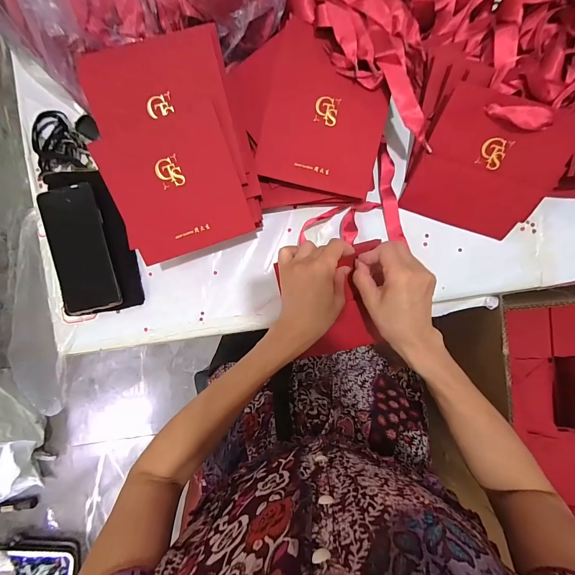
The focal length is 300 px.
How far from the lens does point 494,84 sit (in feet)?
1.049

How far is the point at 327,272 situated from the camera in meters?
0.315

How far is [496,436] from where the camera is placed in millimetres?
325

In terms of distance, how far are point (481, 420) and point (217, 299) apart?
348mm

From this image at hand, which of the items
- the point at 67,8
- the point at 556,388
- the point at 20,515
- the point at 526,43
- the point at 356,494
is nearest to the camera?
the point at 356,494

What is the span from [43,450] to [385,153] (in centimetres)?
168.6

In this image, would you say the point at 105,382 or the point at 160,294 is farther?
the point at 105,382

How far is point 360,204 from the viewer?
390 mm

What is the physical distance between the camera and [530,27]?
34.7cm

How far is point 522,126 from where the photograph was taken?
32.3 centimetres

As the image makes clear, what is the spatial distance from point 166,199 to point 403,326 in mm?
296

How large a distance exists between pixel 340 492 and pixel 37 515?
1.693 m

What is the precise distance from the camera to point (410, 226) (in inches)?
15.89

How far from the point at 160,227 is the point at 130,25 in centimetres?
20.2

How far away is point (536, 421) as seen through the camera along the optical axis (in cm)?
58.5

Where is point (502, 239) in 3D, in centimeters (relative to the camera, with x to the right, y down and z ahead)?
(27.6, -6.1, 39.5)

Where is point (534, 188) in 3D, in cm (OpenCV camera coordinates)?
(28.7, -11.4, 36.1)

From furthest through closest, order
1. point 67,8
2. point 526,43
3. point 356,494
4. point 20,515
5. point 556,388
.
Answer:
point 20,515 > point 556,388 > point 526,43 > point 67,8 > point 356,494

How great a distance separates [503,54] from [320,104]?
0.622 feet

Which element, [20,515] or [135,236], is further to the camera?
[20,515]

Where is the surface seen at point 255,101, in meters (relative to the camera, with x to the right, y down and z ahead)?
(-0.037, -0.214, 0.352)

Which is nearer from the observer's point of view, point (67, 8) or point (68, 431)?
point (67, 8)

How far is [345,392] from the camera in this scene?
0.446 m
